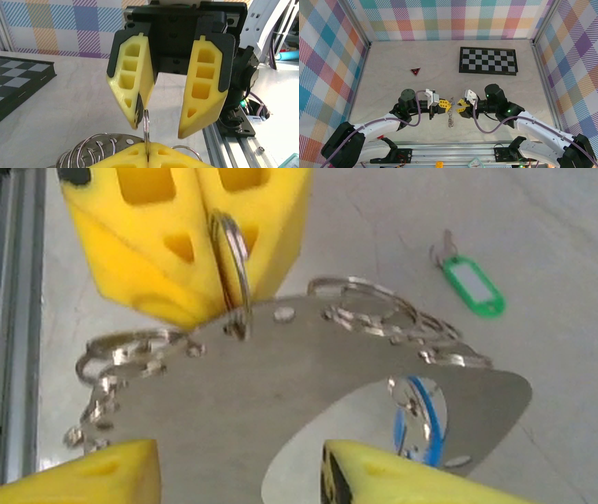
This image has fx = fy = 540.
### How far do I need to slide sideways to line up with the mint-green key at (469, 285) in centimeters? Round it.
right: 15

### If we only count the gripper's forward direction, how far is the mint-green key at (469, 285) from the fingertips in centimeters? Round it.
23

